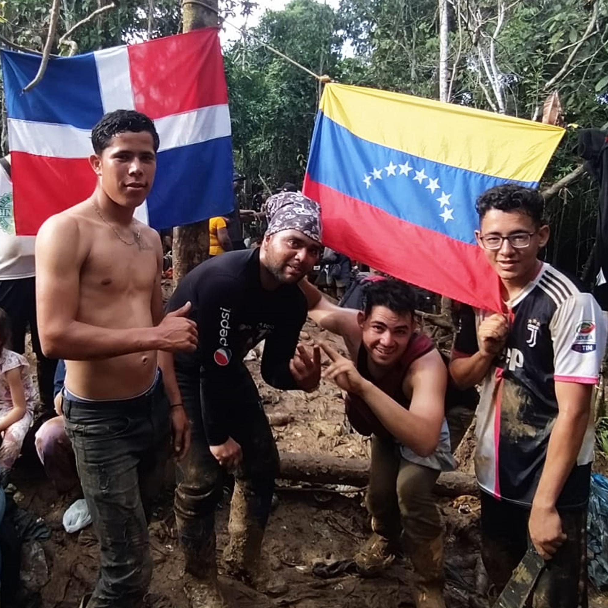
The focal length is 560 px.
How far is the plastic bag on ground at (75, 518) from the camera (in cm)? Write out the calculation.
Edge pixels: (71, 503), (80, 530)
Actual size ≈ 17.0 cm
Size in the image = √((80 − 71)² + (530 − 503)²) = 28 px
Distance = focal length × actual size ÷ size in the image = 560 × 17.0 ÷ 28 = 340.0 cm
